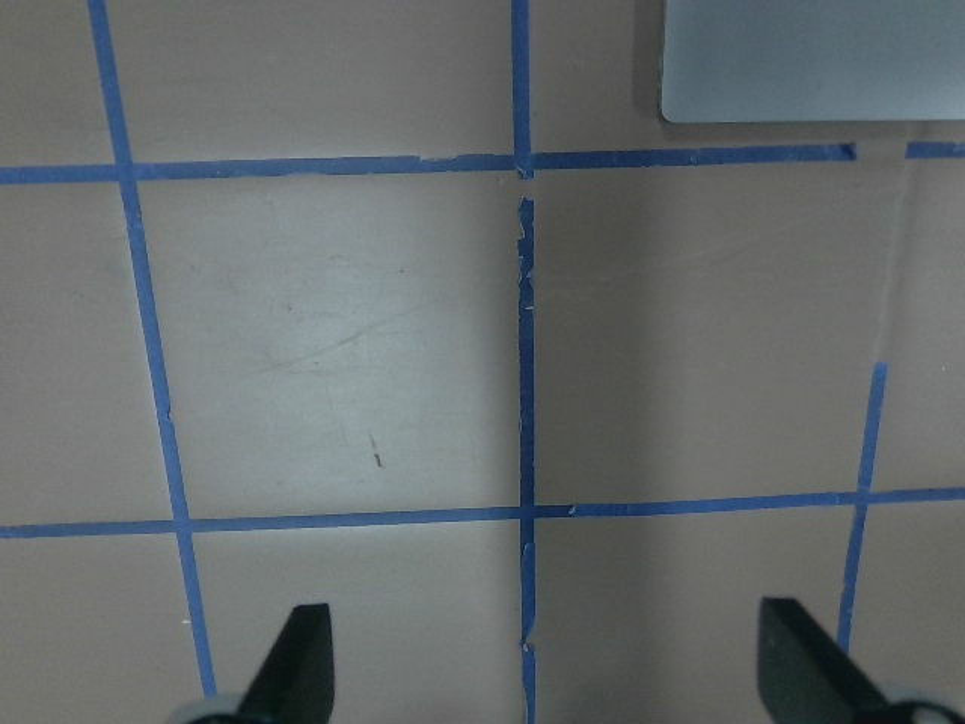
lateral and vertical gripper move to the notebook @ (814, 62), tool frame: 17.7 cm to the right / 20.5 cm up
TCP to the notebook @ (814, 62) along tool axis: 27.4 cm
